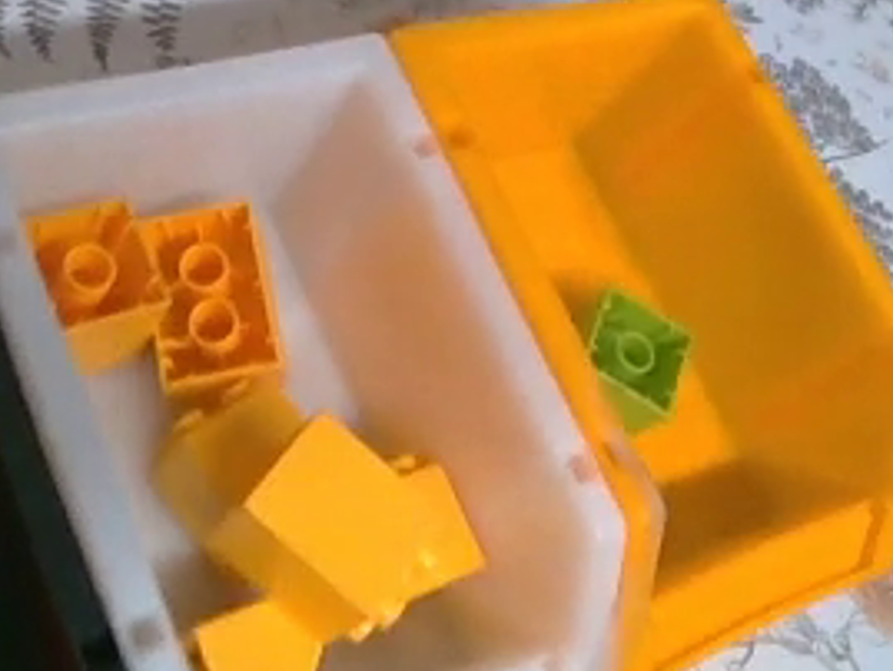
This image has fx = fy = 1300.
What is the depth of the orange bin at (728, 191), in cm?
36.7
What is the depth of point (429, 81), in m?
0.338
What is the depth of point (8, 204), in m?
0.283
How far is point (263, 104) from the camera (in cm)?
32.6
